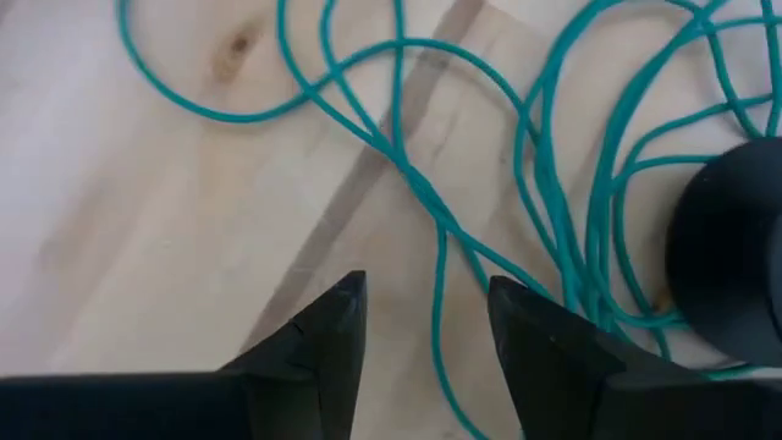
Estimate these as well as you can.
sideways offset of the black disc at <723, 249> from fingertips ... 75 mm to the right.
